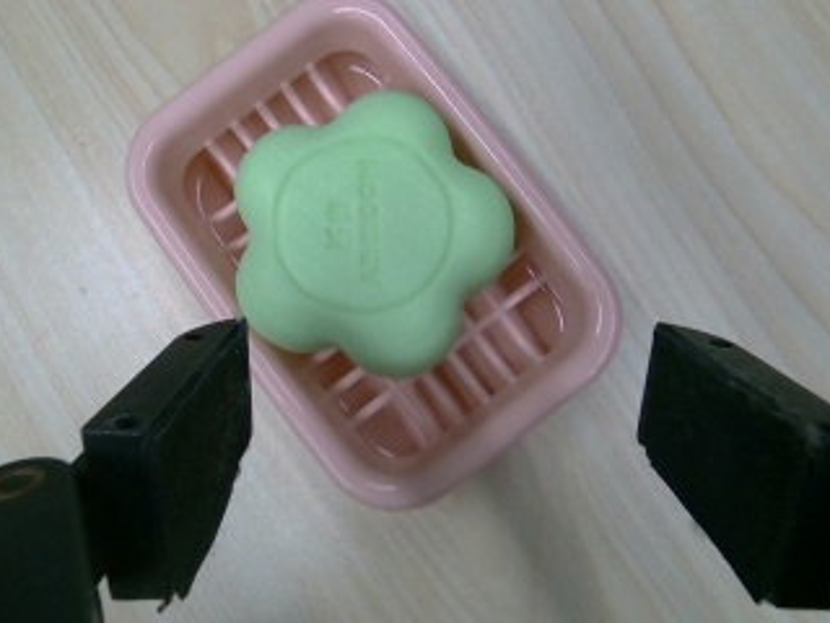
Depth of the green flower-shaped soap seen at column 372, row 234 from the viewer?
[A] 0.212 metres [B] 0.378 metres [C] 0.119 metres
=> [C] 0.119 metres
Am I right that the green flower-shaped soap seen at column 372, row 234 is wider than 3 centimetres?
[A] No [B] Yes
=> [B] Yes
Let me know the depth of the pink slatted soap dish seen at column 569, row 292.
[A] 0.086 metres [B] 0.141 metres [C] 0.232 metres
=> [B] 0.141 metres
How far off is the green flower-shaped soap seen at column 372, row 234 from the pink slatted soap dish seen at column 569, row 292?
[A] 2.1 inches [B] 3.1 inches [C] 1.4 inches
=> [A] 2.1 inches
